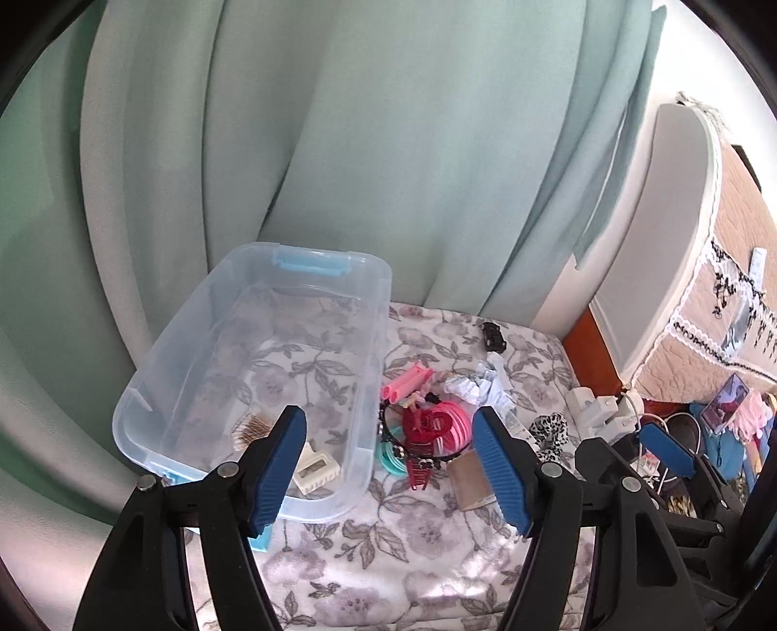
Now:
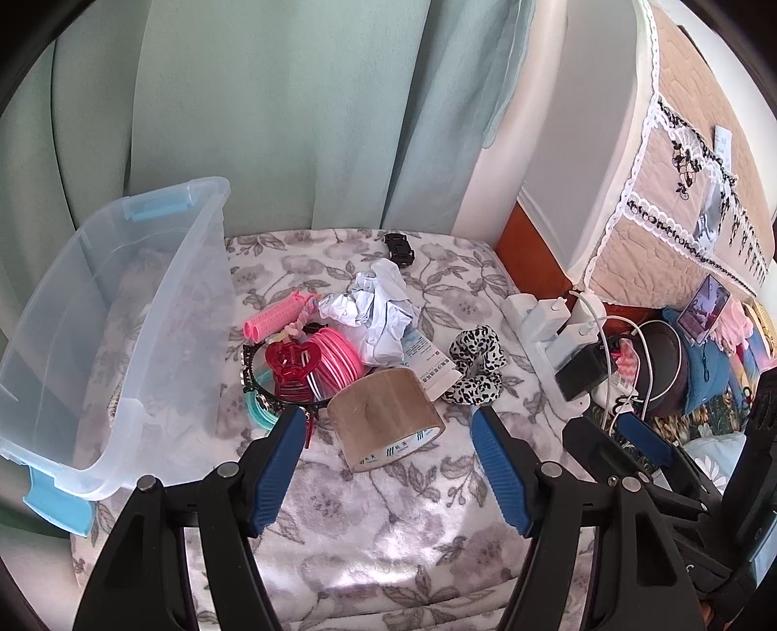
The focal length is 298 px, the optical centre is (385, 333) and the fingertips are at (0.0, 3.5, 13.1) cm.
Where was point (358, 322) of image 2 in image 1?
[477, 402]
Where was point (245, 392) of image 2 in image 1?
[381, 442]
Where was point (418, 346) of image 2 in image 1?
[510, 423]
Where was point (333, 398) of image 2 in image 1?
[455, 456]
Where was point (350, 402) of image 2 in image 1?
[473, 460]
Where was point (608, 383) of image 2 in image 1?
[637, 464]
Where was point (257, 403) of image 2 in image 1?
[390, 451]
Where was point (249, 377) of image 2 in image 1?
[383, 430]
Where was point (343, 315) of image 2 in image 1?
[466, 394]
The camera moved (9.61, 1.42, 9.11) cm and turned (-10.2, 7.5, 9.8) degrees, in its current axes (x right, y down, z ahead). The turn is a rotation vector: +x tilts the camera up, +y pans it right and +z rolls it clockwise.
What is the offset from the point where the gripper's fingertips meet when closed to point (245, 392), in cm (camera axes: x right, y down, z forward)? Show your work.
In image 1: (381, 442)
Lens distortion: too large to triangulate
Estimated depth ≈ 24.6 cm
Right of the camera ≈ -12.7 cm
Down from the camera ≈ 5.4 cm
From the fingertips = (right, down, depth) − fingertips = (-12.7, 5.4, 24.6) − (0.0, 3.5, 13.1) = (-12.7, 1.9, 11.5) cm
Between the fingers? no
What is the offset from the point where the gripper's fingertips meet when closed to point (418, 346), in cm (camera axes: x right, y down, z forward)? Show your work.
In image 1: (510, 423)
Lens distortion: too large to triangulate
Estimated depth ≈ 30.2 cm
Right of the camera = (x − centre x) × depth / focal length = (418 − 385) × 30.2 / 298 = 3.3 cm
Down from the camera = (y − centre y) × depth / focal length = (346 − 333) × 30.2 / 298 = 1.3 cm
From the fingertips = (right, down, depth) − fingertips = (3.3, 1.3, 30.2) − (0.0, 3.5, 13.1) = (3.3, -2.2, 17.1) cm
Between the fingers? no
